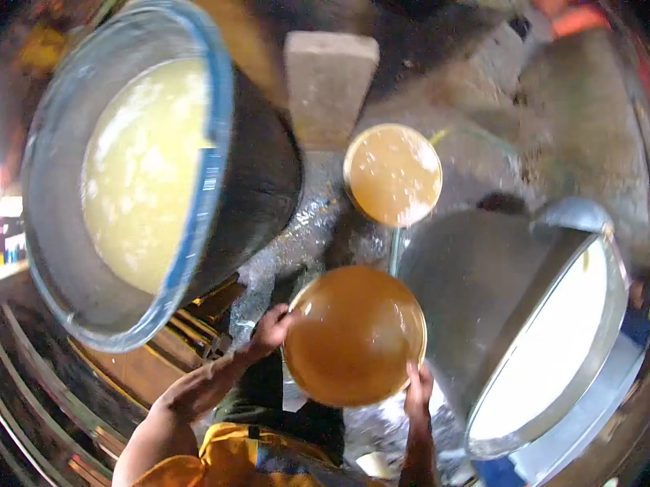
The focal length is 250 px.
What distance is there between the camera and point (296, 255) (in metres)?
1.126

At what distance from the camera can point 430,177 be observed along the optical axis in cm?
71.5

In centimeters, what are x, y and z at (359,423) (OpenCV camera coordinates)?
(24.5, 125.6, 140.3)

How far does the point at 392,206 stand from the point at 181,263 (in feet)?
2.060

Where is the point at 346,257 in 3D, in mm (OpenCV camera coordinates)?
(96, 66, 1141)

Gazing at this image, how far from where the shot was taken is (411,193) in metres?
0.720

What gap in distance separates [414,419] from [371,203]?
0.588 metres

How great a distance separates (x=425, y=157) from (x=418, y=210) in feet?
0.551

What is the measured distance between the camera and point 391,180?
2.345ft

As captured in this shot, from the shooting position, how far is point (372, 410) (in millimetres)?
1374

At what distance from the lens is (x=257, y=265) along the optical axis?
3.669 ft

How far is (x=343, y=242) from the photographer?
3.690 ft

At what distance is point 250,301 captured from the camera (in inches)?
45.46

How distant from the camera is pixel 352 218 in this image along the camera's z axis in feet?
3.631

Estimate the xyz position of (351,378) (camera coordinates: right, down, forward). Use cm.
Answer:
(6.5, 33.4, 55.6)

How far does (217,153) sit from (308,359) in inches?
18.67

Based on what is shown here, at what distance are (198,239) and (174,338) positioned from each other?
0.448 m

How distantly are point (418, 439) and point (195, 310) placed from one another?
115.1 centimetres
